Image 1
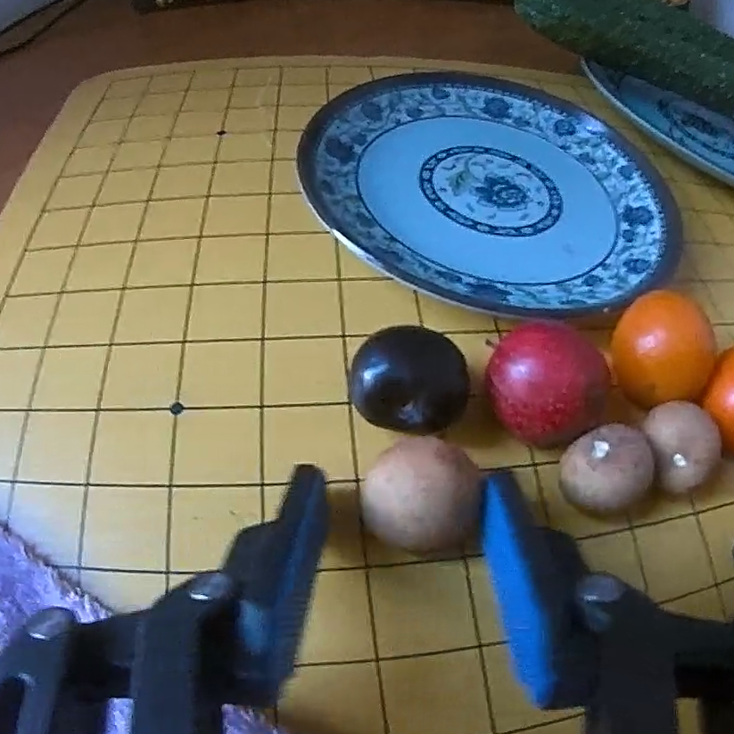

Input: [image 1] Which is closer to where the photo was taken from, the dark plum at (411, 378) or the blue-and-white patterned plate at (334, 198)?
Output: dark plum
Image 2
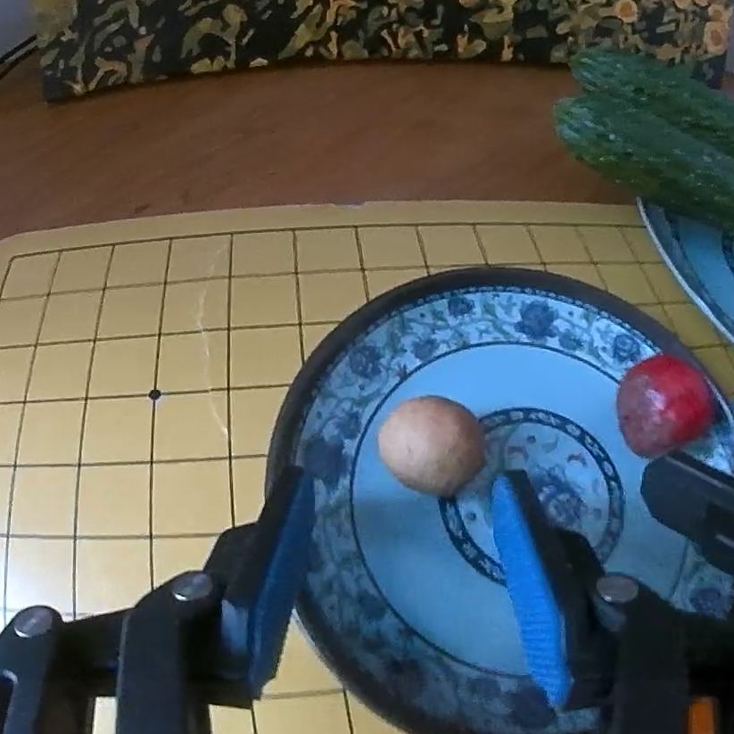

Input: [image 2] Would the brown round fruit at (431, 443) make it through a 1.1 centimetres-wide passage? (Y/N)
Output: N
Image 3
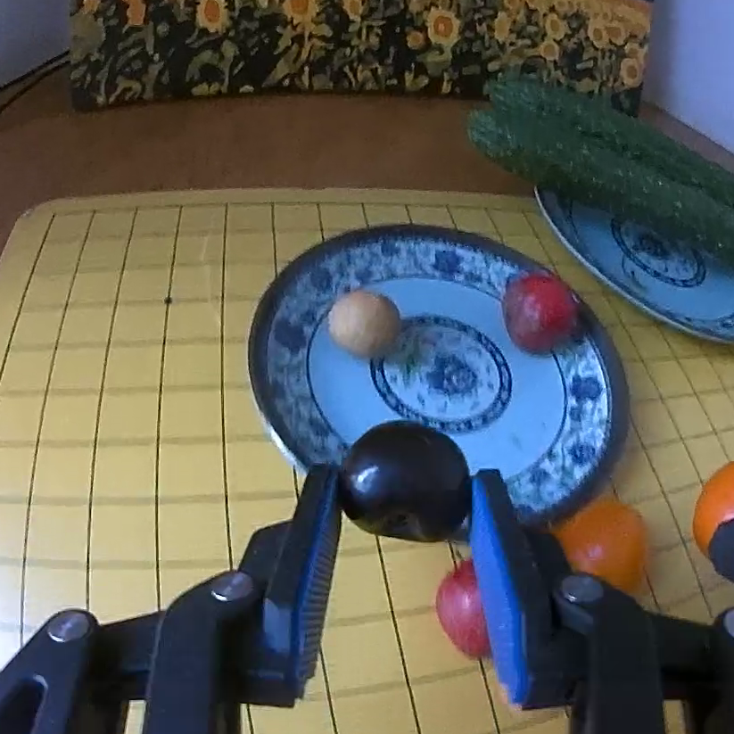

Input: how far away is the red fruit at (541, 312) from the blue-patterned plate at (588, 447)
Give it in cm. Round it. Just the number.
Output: 6
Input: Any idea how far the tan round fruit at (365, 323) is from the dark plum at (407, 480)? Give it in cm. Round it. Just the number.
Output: 9
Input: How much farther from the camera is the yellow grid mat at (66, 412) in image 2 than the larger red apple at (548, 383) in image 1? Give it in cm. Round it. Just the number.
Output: 2
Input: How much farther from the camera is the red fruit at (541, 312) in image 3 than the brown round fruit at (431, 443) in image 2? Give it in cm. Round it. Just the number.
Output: 8
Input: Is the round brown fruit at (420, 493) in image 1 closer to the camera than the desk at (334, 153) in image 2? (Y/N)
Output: Y
